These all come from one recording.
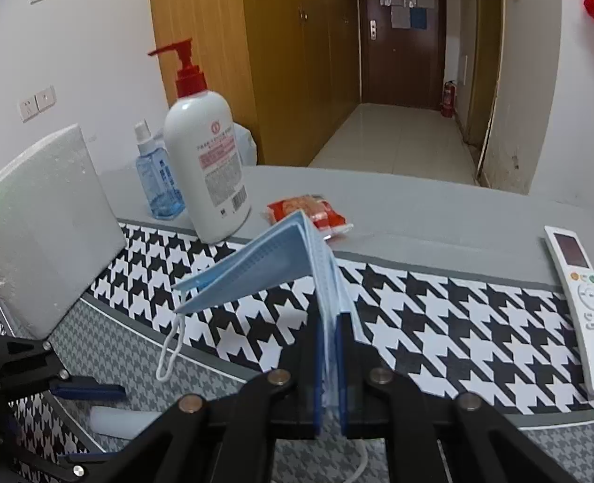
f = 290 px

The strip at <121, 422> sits 142 mm from the camera.
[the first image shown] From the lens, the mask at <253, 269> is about 150 mm away.
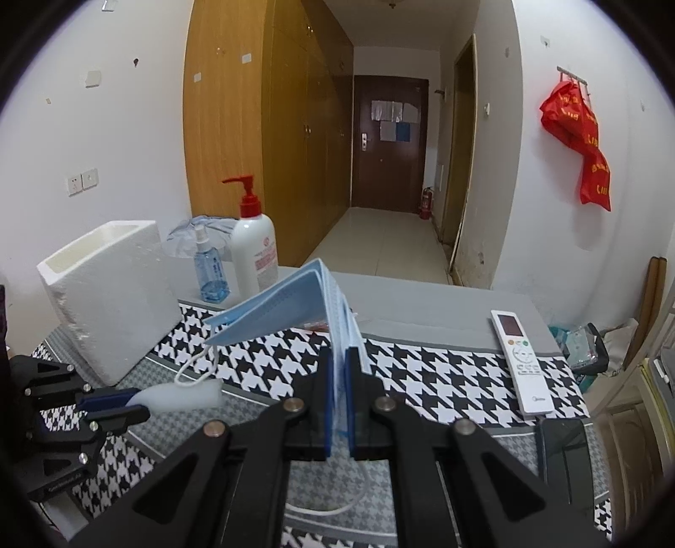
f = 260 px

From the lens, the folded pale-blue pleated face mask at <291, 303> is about 149 mm away.
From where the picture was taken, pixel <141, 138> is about 906 mm away.
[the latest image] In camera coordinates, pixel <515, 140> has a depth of 838 mm.
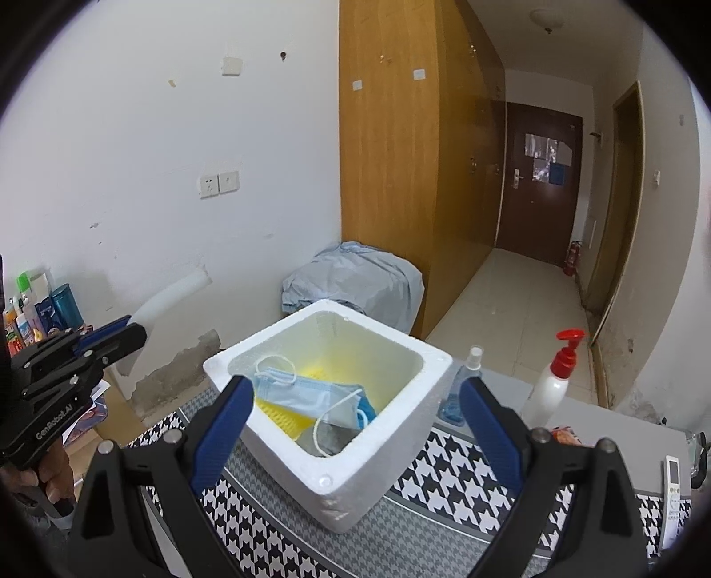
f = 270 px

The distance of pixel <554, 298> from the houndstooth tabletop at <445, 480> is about 2642 mm.
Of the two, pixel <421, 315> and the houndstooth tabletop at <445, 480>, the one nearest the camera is the houndstooth tabletop at <445, 480>.
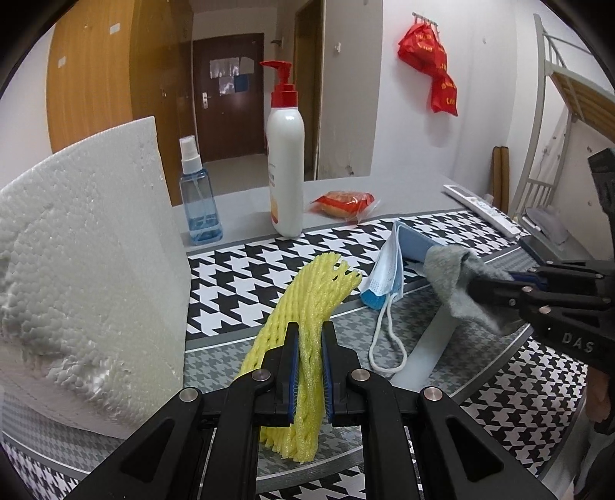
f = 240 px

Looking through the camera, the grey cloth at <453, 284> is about 132 mm away.
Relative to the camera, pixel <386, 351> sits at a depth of 167 mm.
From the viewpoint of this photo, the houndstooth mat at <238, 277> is 227 mm away.
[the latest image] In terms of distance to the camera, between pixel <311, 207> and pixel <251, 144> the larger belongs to pixel <251, 144>.
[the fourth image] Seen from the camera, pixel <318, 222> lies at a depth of 305 mm.
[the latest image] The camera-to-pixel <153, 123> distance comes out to 123 mm.
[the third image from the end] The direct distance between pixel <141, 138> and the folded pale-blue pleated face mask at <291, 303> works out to 1516 mm.
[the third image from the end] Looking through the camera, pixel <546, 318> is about 1152 mm away.
